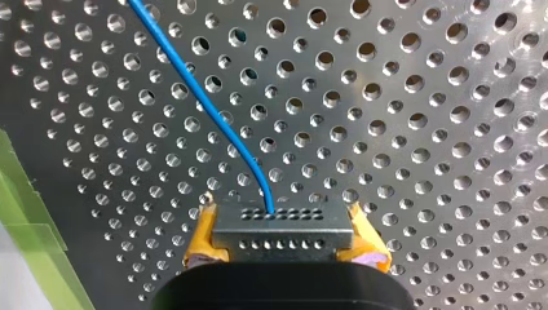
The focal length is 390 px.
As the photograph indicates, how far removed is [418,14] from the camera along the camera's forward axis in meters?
0.176

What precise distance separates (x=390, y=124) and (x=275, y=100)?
62 millimetres

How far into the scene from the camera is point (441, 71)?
7.35 inches

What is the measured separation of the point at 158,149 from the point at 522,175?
203 millimetres

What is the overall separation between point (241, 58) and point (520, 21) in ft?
0.421

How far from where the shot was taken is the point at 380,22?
181mm

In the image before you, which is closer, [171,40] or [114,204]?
[171,40]

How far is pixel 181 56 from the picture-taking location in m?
0.202

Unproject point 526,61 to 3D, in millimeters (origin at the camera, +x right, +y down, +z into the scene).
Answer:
(115, -48, 179)

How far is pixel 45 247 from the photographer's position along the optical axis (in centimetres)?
29.0

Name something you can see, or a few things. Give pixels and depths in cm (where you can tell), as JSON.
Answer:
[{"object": "grey connector", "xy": [281, 224], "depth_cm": 11.5}, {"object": "blue cable", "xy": [213, 110]}]

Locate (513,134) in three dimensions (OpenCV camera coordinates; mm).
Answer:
(120, -16, 196)

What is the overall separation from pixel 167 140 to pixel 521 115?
7.39 inches

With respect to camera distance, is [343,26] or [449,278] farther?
[449,278]

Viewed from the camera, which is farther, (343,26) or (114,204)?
(114,204)

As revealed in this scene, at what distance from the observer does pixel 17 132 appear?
242 mm

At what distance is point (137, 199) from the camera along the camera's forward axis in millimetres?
254

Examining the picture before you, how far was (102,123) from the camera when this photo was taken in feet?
0.753
